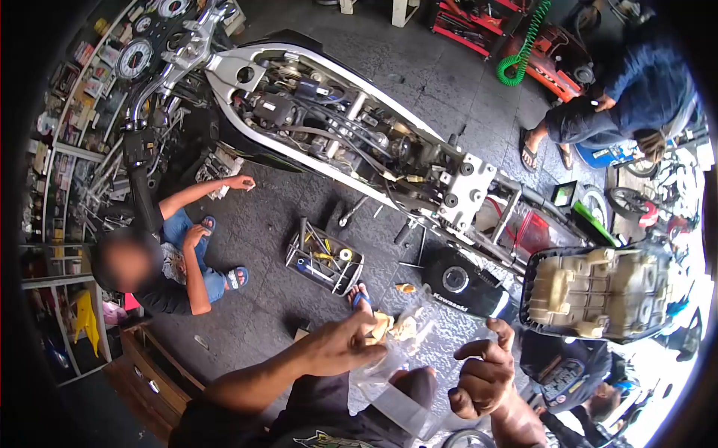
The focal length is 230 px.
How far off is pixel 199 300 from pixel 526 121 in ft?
6.440

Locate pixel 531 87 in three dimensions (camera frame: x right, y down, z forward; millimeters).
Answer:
(1176, -989, 1149)

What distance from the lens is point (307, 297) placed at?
1101 mm

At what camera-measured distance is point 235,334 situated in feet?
3.537

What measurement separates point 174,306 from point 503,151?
1727mm

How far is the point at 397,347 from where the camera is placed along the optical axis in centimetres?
107.1

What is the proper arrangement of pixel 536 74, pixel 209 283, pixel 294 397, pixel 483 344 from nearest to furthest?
pixel 483 344 < pixel 294 397 < pixel 209 283 < pixel 536 74

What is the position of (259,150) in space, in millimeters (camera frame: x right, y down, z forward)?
(-241, -157, 444)

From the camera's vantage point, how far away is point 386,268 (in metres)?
1.109

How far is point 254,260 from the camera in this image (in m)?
1.101

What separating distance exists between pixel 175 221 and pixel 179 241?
3.98 inches

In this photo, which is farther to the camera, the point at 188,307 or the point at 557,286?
the point at 188,307

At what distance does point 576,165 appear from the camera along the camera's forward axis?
109.6 centimetres

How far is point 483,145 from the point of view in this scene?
1.114 metres

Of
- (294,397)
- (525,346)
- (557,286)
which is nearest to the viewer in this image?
(557,286)

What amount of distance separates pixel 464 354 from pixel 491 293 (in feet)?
2.783

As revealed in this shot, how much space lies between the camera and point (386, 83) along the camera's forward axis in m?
1.132

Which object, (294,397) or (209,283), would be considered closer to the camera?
(294,397)

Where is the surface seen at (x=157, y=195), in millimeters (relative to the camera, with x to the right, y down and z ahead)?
(-1431, -181, 1047)

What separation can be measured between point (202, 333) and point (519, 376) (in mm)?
2143

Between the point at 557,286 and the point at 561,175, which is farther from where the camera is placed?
the point at 561,175

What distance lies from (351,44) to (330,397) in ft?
5.641

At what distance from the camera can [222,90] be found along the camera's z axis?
0.341m
